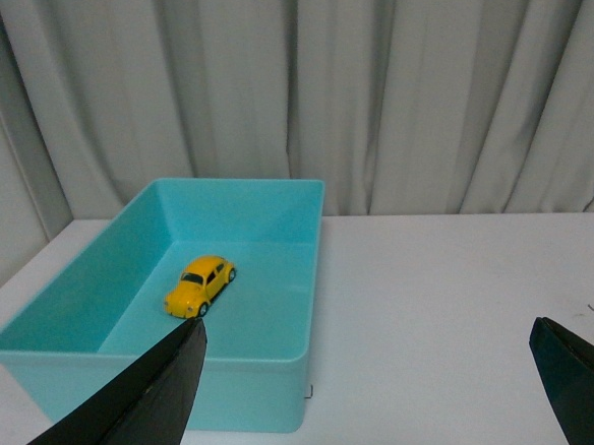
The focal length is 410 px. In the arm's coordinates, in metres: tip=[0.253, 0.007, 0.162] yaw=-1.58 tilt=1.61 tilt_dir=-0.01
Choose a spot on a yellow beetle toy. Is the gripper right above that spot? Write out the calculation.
Yellow beetle toy: pixel (200, 284)
Where the gripper would land: below the picture
Gap right in the picture ~ -0.144 m
Gap up in the picture ~ 0.296 m
Picture right, in the arm's axes = (cos(yaw), sin(yaw)) = (cos(-1.58), sin(-1.58)) = (-0.009, -1.000)
Picture up, in the arm's axes = (-sin(yaw), cos(yaw)) = (1.000, -0.009)
Move = gap right * picture right + gap up * picture up = -0.144 * (-0.009, -1.000) + 0.296 * (1.000, -0.009) = (0.297, 0.141) m
New position = tip + move = (0.253, 0.007) + (0.297, 0.141) = (0.550, 0.148) m
Length of the move = sqrt(0.297**2 + 0.141**2) = 0.329 m
Lined up (within 0.02 m)? 0.329 >= 0.02, so no
